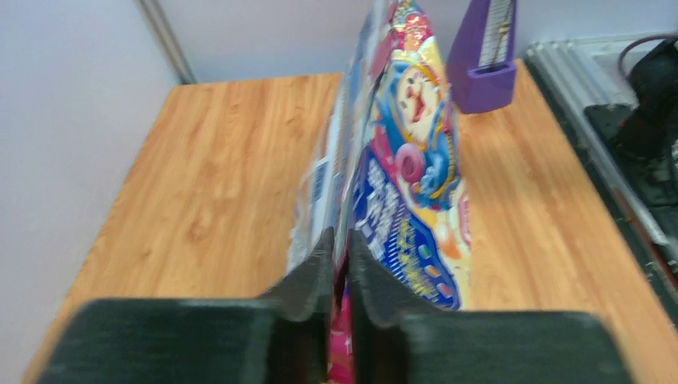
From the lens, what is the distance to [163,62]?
27.01 inches

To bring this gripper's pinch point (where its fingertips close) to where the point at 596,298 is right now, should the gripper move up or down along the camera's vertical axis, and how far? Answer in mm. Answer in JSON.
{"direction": "down", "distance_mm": 98}

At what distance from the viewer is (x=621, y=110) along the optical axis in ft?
1.796

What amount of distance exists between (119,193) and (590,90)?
80.8 cm

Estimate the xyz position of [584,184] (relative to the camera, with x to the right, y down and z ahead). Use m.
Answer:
(0.332, -0.015, 0.476)

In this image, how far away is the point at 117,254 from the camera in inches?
18.62

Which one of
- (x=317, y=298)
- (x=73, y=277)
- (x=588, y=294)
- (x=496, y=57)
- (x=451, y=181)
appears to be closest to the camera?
(x=317, y=298)

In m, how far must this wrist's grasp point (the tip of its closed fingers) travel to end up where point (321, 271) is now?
0.054

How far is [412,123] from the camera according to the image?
0.916 feet

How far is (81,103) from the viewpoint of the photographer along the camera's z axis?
19.05 inches

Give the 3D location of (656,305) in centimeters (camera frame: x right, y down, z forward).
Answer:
(33.8, 11.9, 37.1)

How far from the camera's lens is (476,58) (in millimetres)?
534

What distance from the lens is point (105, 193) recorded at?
521 millimetres

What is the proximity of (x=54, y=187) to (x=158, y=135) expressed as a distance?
21.3 cm

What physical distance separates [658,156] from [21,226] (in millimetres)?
812

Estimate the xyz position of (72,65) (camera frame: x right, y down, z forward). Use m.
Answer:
(-0.378, -0.180, 0.473)

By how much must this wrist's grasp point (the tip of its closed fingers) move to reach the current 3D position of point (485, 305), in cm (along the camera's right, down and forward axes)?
(16.0, 10.7, 23.9)

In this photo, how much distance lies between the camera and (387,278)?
0.091 m

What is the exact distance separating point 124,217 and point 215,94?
0.298 m

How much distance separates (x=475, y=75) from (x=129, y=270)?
0.576 metres

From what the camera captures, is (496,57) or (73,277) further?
(496,57)

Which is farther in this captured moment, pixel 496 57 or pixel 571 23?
pixel 571 23

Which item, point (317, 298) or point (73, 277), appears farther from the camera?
point (73, 277)

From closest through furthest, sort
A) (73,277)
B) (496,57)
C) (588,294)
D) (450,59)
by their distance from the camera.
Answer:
(588,294) → (73,277) → (496,57) → (450,59)

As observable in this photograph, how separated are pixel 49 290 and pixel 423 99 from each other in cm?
49.1

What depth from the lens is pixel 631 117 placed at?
18.55 inches

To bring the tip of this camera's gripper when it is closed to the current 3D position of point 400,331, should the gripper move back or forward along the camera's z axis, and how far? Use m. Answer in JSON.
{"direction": "back", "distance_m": 0.115}
